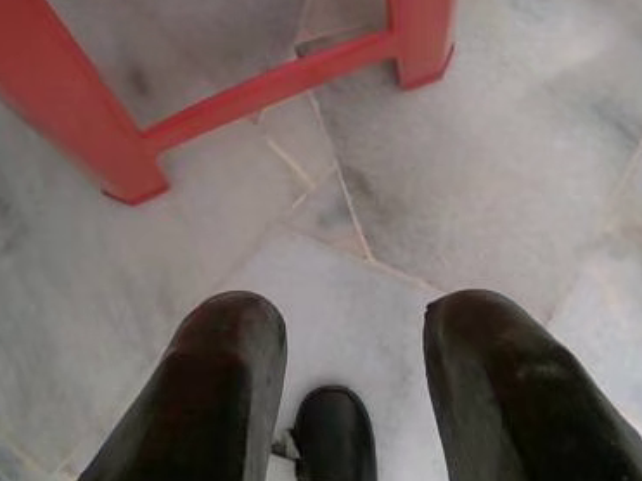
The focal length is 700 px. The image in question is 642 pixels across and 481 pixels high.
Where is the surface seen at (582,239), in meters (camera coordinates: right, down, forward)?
(0.238, 0.000, 0.641)

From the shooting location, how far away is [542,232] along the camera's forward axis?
64.2cm

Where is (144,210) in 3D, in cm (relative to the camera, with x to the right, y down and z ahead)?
(-16.4, -2.7, 64.6)

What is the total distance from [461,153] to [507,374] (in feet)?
1.944

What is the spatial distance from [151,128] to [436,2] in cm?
22.3

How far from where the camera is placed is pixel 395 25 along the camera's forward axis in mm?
499

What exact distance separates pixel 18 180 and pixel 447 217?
1.307ft

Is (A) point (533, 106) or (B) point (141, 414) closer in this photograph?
(B) point (141, 414)

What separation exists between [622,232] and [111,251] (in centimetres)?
46.9

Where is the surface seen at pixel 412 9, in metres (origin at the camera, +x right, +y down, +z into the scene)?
(0.062, -0.157, 0.486)

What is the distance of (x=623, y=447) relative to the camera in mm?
63

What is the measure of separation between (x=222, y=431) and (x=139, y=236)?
60.2 centimetres

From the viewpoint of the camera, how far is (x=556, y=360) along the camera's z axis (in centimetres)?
7.3

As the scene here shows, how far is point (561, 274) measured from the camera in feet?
2.097

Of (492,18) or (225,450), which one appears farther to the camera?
(492,18)

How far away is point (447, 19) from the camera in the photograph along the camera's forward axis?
1.724 feet

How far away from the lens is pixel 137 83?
655mm

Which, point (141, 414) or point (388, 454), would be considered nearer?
point (141, 414)

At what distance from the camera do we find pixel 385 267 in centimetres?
64.1

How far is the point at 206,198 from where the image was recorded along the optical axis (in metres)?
0.646

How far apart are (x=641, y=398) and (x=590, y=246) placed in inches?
5.74
